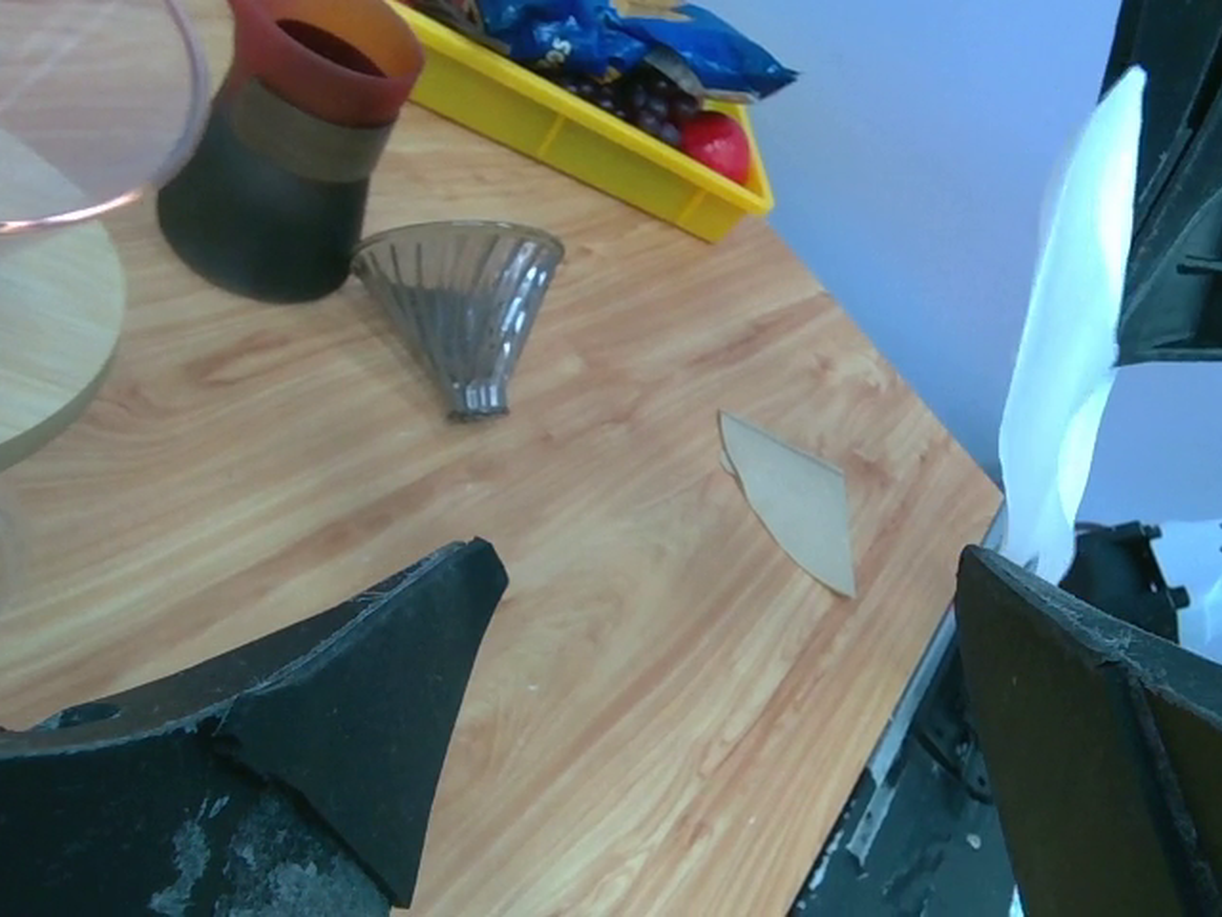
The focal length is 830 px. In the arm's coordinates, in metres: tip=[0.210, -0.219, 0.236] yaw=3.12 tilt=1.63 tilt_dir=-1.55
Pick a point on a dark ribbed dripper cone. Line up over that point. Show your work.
Dark ribbed dripper cone: at (457, 276)
Where the gripper would land: (350, 885)
Gap right in the image ≈ -0.046 m, ignoring height (the point only appears right of the landing spot because of the viewpoint)
Gap up in the image ≈ 0.240 m
Image right, in the arm's axes = (cos(yaw), sin(yaw)) = (cos(3.12), sin(3.12)) = (-1.000, 0.022)
Image up, in the arm's axes = (-sin(yaw), cos(yaw)) = (-0.022, -1.000)
Move = gap right * image right + gap up * image up = -0.046 * (-1.000, 0.022) + 0.240 * (-0.022, -1.000) = (0.041, -0.241) m
Target = tip + move = (0.210, -0.219) + (0.041, -0.241) = (0.251, -0.460) m
Distance to move = sqrt(0.041^2 + (-0.241)^2) = 0.244 m
Lined up before the move (within 0.02 m)? 0.244 >= 0.02, so no
